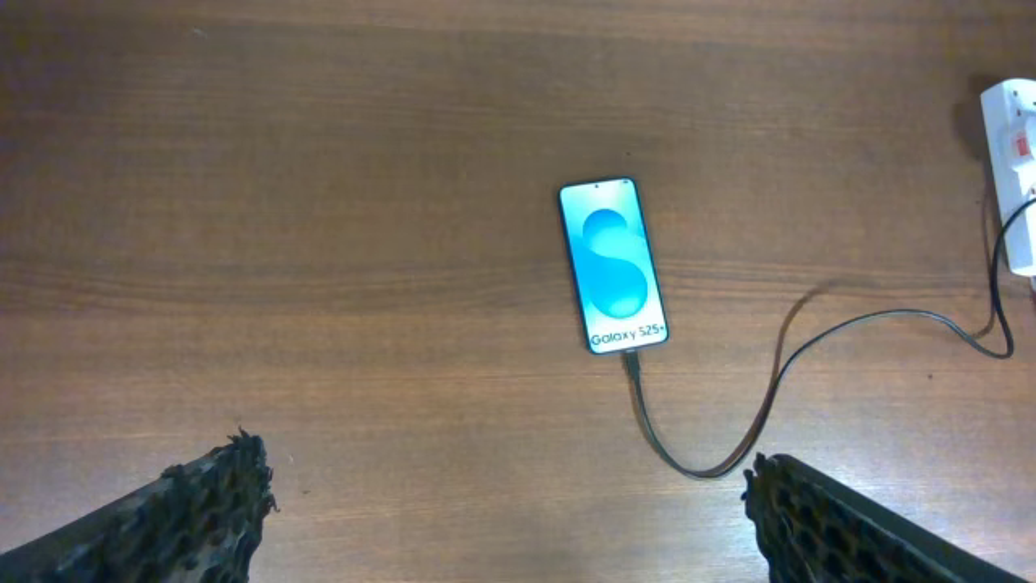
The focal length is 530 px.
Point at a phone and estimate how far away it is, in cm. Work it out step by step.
Pixel: (602, 217)
Edge pixels: (595, 181), (630, 348)
Size in pixels = √((630 − 595)² + (348 − 181)²) = 171 px
True size ≈ 15.8 cm
Distance = focal length × true size / size in pixels = 530 × 15.8 / 171 = 49.0 cm
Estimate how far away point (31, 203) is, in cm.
44.0
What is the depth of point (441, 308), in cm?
46.6
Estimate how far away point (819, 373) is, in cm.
49.8
